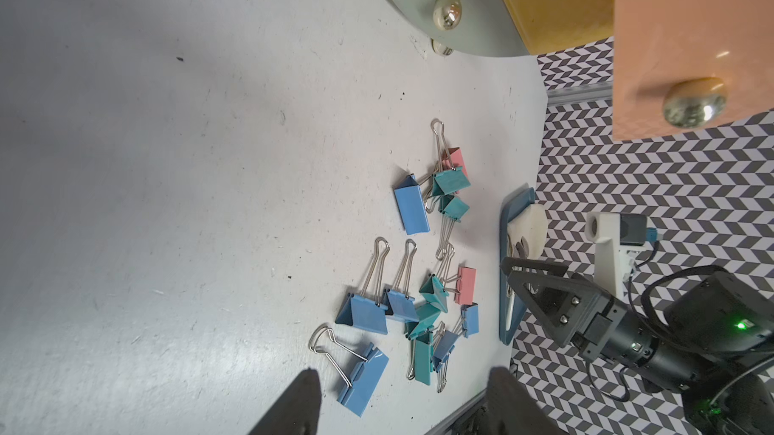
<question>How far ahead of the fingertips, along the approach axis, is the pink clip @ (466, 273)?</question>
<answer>29.0 cm</answer>
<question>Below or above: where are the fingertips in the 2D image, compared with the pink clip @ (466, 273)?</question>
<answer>below</answer>
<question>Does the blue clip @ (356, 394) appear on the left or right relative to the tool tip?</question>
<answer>left</answer>
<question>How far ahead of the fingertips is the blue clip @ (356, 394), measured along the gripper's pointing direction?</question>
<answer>9.7 cm</answer>
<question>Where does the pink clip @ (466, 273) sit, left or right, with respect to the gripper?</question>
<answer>right</answer>
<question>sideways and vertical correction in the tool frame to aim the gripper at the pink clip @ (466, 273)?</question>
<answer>right 12.0 cm and down 18.9 cm</answer>
